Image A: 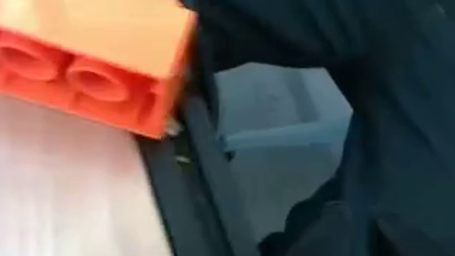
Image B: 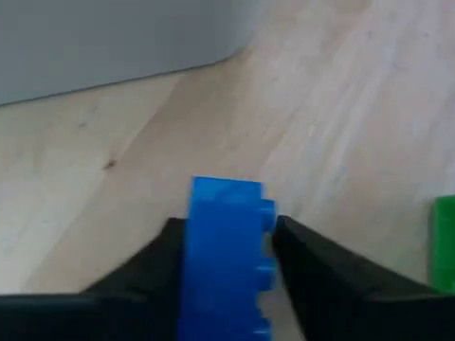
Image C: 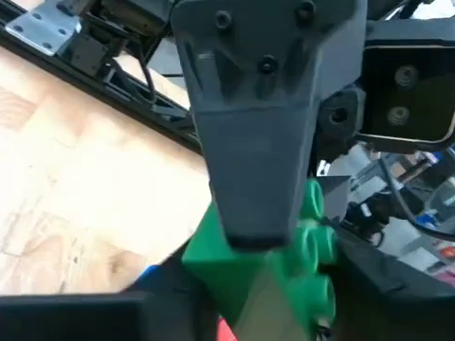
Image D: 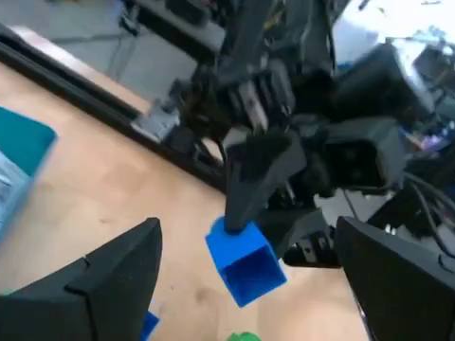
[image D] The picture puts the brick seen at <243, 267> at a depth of 0.178 meters.
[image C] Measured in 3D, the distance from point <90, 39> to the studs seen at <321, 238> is 0.370 meters.
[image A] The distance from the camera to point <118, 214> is 0.121 meters.
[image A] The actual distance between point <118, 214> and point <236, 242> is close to 0.031 meters.
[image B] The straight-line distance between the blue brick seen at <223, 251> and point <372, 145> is 0.061 meters.
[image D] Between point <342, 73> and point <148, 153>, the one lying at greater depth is point <148, 153>.
